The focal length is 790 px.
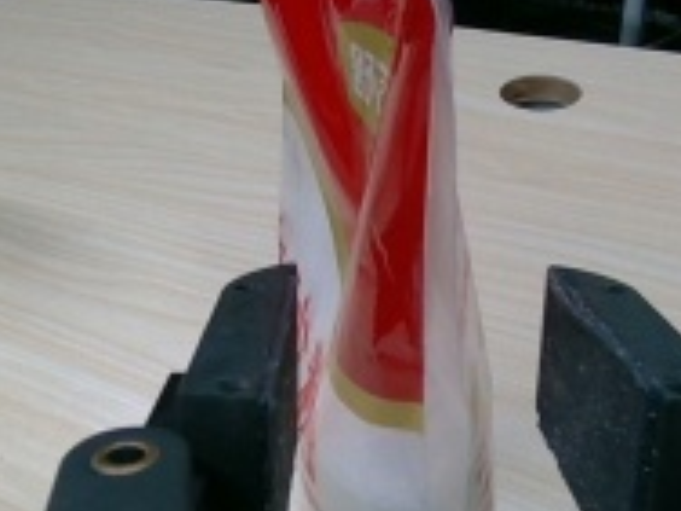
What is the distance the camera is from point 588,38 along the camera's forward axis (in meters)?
1.905

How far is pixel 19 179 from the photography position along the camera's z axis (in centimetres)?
46.0

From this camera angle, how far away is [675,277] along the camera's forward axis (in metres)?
0.339

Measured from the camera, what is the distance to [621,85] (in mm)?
488

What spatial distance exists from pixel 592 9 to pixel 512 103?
1692 mm

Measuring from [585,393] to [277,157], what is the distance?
0.377 m

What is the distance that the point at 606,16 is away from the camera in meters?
1.972

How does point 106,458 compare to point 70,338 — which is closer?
point 106,458

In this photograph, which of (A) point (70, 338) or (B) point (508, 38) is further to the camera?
(B) point (508, 38)

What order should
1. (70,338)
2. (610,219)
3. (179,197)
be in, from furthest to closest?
(179,197) > (610,219) > (70,338)

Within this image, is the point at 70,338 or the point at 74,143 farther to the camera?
the point at 74,143

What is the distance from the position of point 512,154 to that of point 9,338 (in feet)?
0.888

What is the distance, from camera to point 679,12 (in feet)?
5.691

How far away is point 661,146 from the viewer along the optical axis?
425 millimetres

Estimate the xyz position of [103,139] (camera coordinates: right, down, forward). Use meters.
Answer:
(-0.147, -0.071, 0.492)

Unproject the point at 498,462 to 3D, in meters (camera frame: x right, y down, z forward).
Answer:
(0.055, 0.072, 0.270)

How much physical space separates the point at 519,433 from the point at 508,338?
0.049 metres

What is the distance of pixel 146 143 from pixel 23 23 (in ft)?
0.910

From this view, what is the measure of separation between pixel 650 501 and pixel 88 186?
416 mm

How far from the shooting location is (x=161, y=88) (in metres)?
0.542

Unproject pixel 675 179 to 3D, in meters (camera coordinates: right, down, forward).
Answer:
(0.171, -0.039, 0.398)

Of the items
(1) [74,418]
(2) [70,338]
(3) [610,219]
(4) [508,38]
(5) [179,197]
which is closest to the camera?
(1) [74,418]

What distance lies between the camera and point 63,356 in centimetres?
33.5
